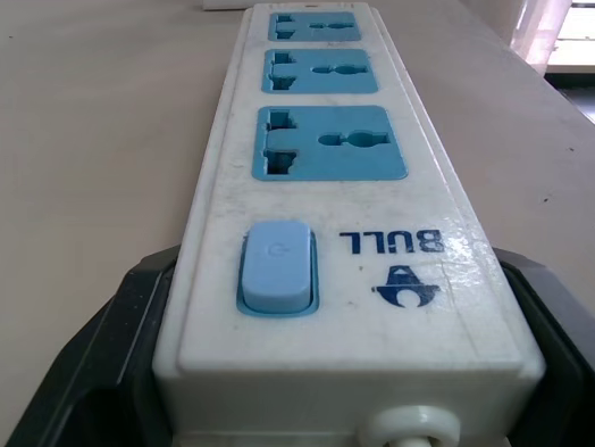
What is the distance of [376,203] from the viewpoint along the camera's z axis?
0.282 feet

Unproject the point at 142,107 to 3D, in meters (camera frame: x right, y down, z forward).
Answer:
(-0.062, -0.046, 0.176)

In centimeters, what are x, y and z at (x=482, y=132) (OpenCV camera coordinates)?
(7.0, -3.5, 17.3)

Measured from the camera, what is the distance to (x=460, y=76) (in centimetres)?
20.8

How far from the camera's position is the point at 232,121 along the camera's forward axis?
0.372 feet

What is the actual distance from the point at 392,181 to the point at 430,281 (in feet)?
0.087

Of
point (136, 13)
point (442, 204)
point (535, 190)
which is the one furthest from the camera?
point (136, 13)

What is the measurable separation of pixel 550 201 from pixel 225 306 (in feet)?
0.391

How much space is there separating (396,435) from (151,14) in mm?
262

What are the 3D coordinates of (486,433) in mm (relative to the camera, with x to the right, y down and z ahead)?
(30, 33, 71)

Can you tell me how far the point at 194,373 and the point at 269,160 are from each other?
55 mm

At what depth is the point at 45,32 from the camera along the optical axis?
0.756 ft

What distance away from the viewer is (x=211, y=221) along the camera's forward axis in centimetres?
8.2

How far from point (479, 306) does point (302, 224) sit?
31mm

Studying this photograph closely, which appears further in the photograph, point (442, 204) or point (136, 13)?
point (136, 13)

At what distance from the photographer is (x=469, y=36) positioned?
0.244 m

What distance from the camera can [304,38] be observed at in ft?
0.527

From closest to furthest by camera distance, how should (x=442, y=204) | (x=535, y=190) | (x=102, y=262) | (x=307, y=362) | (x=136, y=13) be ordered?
(x=307, y=362) < (x=442, y=204) < (x=102, y=262) < (x=535, y=190) < (x=136, y=13)

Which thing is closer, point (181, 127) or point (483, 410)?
point (483, 410)

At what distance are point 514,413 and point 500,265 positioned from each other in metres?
0.026

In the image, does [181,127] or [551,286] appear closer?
[551,286]

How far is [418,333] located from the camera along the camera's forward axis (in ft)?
0.215

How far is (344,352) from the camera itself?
0.208 ft
